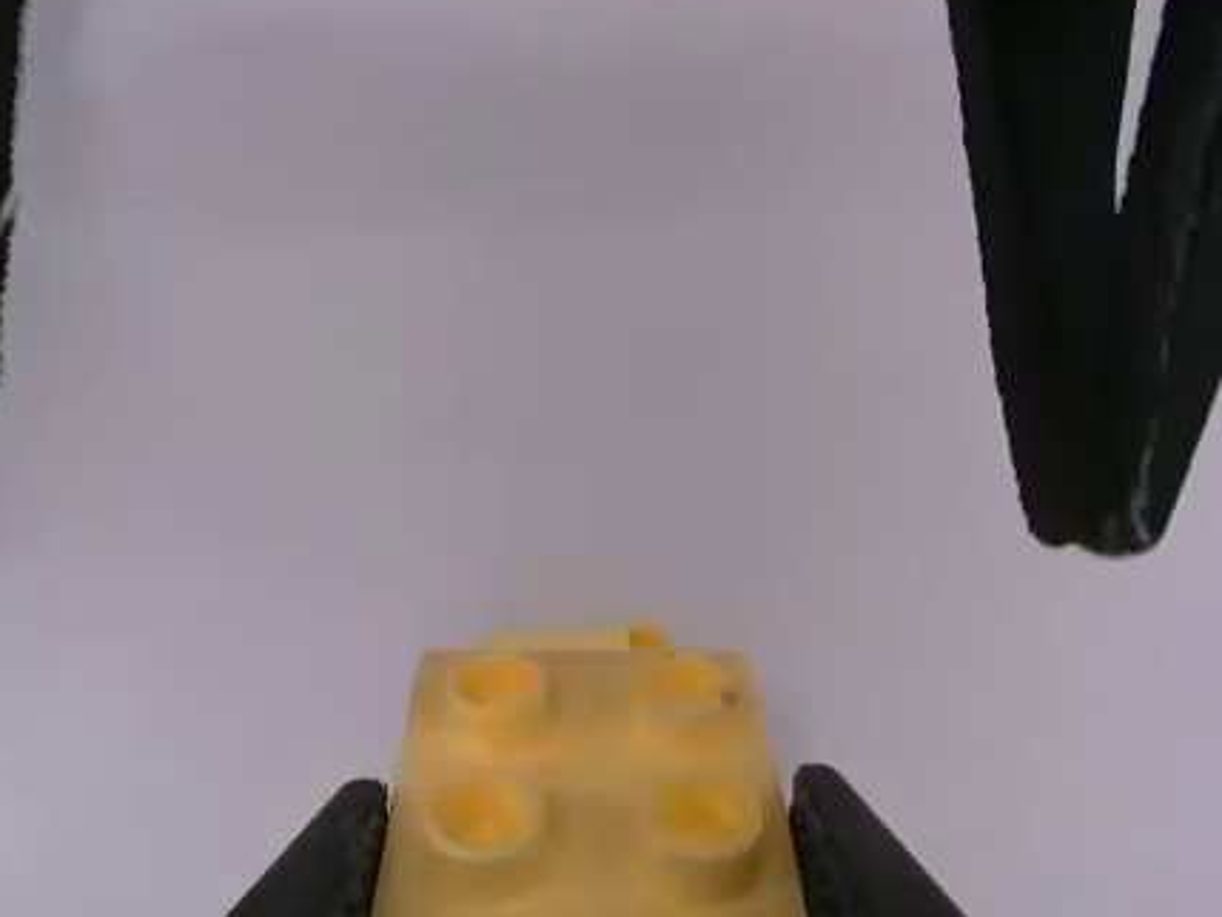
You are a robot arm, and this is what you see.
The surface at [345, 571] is 0.000 m above the table.
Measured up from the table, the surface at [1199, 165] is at 0.229 m.
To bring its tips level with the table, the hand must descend 0.191 m.
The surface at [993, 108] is 0.209 m above the table.
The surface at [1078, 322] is 0.208 m above the table.
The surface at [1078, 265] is 0.208 m above the table.
